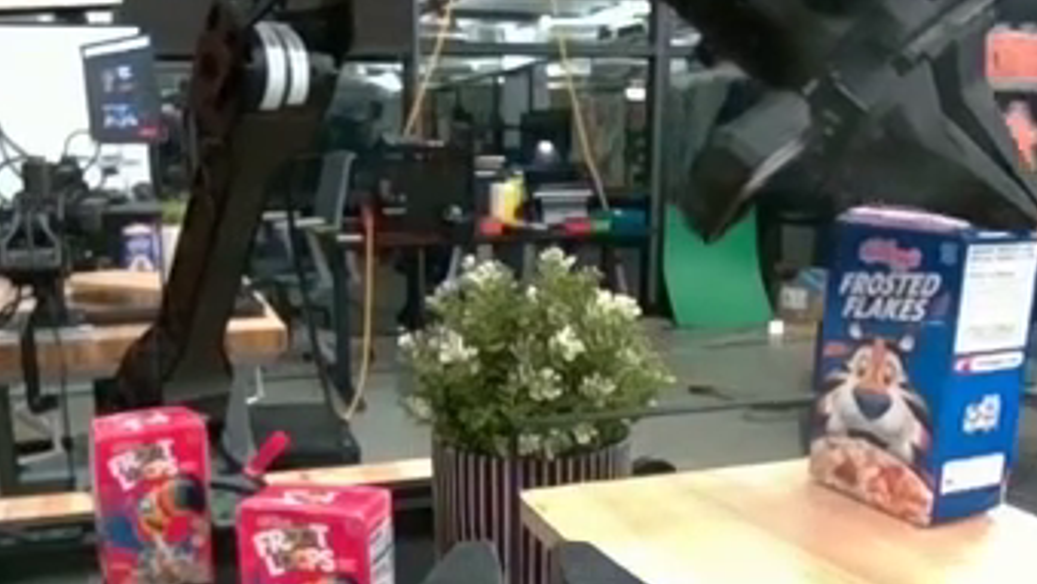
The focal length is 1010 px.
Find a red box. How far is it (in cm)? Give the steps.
Location: (154, 444)
Edge pixels: (95, 507), (205, 497)
Size in the image = sqrt((205 - 95)^2 + (507 - 497)^2) = 110 px
Actual size ≈ 7.3 cm
Distance = focal length * actual size / size in the image = 1010 * 7.3 / 110 = 67.0 cm
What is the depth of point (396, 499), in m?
0.841
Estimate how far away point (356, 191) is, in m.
4.870
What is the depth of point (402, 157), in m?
4.770
